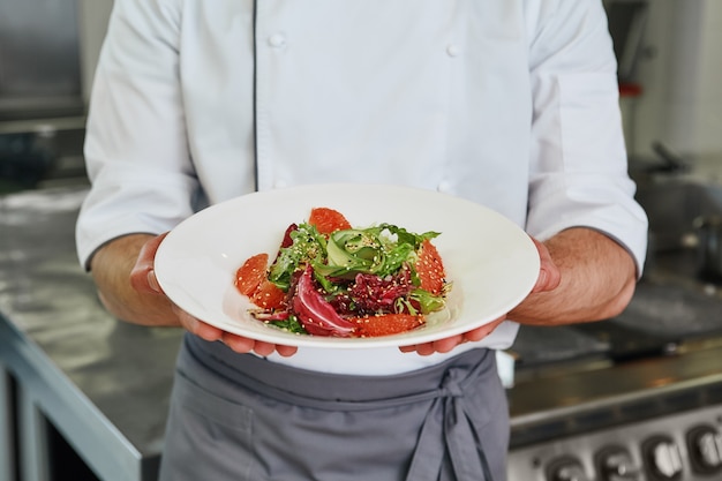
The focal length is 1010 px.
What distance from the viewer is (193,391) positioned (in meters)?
1.18

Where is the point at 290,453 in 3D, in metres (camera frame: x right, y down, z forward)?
(-0.08, 0.24, 1.13)

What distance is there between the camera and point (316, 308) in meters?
0.89

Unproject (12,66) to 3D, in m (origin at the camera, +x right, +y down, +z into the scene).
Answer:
(-1.55, -0.78, 4.49)

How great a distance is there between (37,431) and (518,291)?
1.24 metres

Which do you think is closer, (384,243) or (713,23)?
(384,243)

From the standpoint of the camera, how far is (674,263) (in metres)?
2.41

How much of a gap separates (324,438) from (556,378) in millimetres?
521

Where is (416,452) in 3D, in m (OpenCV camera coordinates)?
(0.06, 0.24, 1.13)

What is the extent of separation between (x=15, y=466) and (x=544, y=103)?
129cm

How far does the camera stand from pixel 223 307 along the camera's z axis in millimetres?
890

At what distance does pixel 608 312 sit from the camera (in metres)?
1.19

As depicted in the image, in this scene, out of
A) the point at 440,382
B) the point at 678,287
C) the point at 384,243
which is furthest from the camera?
the point at 678,287

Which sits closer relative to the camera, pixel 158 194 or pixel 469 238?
pixel 469 238

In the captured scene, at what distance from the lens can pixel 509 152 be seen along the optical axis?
47.0 inches

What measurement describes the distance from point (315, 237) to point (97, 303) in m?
1.07

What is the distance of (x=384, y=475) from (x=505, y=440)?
0.58 ft

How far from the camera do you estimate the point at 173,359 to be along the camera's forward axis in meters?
1.65

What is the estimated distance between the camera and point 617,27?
3662 millimetres

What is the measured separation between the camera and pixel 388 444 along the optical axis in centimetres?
114

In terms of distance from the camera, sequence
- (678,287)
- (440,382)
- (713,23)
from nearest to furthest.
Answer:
(440,382), (678,287), (713,23)

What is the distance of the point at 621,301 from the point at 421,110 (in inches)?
12.9

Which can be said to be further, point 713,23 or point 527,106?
point 713,23
